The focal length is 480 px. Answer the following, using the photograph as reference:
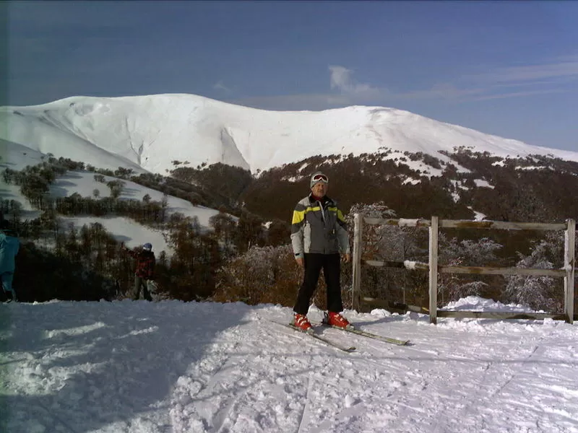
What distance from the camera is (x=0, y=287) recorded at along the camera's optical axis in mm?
9117

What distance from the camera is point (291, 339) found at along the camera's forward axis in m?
5.76

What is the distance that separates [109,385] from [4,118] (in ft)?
18.5

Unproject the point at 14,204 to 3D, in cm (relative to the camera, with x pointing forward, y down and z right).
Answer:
(6762, -170, -3911)

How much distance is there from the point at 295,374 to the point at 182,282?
57319 mm

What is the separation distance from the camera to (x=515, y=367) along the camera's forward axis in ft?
15.8

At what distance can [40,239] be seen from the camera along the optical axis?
69562mm

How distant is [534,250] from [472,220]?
31.2 m

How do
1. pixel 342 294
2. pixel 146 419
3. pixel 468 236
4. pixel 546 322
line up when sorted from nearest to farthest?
pixel 146 419
pixel 546 322
pixel 342 294
pixel 468 236

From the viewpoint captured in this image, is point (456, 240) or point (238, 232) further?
point (238, 232)

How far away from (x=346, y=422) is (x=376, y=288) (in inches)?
585

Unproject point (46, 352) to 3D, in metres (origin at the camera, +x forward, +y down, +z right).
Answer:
(4.88, 1.40, -2.49)

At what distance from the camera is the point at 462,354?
5.27m

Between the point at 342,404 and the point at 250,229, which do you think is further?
the point at 250,229

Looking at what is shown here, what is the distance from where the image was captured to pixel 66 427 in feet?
11.2

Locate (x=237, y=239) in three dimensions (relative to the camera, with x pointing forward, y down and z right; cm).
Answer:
(7138, 353, -776)

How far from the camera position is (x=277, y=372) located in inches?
181

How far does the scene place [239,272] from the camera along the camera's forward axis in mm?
35719

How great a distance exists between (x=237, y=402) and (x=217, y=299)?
20790mm

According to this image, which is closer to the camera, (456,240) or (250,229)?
(456,240)

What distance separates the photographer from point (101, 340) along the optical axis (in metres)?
5.43

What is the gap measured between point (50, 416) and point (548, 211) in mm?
87380

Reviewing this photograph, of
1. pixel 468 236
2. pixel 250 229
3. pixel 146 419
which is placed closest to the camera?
pixel 146 419
